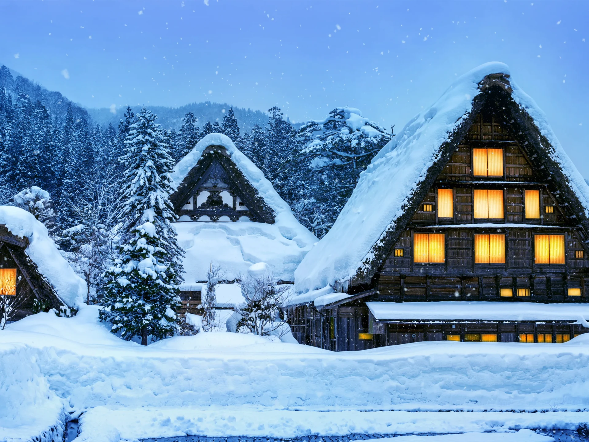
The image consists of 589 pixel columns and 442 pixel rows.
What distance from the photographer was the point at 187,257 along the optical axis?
2447 centimetres

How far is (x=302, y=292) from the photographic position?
21.0 m

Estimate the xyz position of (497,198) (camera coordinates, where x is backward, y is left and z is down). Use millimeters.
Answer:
(-16792, -6514, -727)

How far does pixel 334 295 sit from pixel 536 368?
18.6 feet

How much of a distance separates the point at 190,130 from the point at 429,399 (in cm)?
4229

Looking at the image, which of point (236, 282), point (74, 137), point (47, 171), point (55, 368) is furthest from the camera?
point (74, 137)

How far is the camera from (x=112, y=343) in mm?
15285

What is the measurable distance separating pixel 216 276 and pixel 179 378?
1181 centimetres

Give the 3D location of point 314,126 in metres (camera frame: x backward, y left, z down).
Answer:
(-34.78, -1.36, -6.35)

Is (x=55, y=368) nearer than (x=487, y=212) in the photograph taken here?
Yes

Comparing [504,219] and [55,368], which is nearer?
[55,368]

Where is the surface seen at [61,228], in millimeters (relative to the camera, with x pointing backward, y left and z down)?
(-41134, 18941, 607)

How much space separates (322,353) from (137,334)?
267 inches

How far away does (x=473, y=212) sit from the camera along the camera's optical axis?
1656 centimetres

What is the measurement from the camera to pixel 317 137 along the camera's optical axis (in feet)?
112

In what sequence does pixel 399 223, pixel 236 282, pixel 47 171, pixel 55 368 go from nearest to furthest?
pixel 55 368 → pixel 399 223 → pixel 236 282 → pixel 47 171

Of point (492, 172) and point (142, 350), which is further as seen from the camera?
point (492, 172)

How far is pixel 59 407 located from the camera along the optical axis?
10.9 meters

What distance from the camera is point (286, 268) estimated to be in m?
25.1

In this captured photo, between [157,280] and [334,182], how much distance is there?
19551 mm

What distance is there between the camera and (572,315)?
1586 centimetres

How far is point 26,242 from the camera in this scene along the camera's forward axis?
56.6 feet

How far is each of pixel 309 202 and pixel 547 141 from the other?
20.5 m
